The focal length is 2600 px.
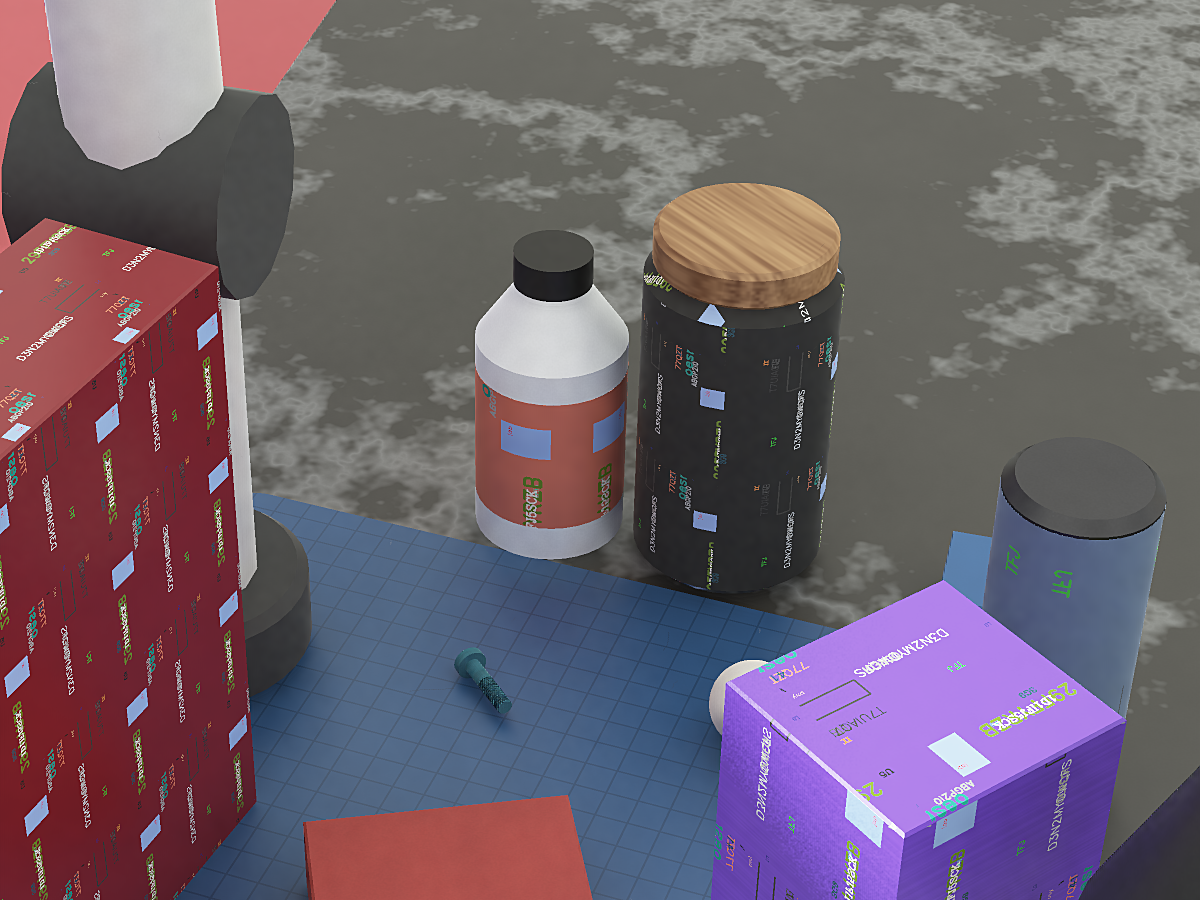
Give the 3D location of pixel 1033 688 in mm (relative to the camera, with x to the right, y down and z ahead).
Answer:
(108, 59, 646)

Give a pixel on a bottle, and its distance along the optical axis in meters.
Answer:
(550, 405), 0.969 meters

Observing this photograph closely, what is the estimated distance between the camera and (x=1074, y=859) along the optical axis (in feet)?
2.157

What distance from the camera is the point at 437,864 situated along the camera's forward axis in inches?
32.88

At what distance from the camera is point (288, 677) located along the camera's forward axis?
3.121 feet

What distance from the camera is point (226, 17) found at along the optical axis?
3.317 metres

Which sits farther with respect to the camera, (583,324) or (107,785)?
(583,324)

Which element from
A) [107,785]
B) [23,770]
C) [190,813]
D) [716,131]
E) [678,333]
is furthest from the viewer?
[716,131]

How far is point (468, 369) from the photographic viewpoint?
3.668ft

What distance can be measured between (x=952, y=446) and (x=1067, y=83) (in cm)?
33.9

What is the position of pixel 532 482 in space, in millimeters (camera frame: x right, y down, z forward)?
(-26, 12, 991)

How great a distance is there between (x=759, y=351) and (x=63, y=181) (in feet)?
0.831

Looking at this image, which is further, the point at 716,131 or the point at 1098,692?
the point at 716,131

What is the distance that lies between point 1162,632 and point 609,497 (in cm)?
21.7

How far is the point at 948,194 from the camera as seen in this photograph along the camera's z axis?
125.0 centimetres

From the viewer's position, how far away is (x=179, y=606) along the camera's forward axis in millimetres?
806

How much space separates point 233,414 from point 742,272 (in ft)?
0.603

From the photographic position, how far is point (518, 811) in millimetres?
856
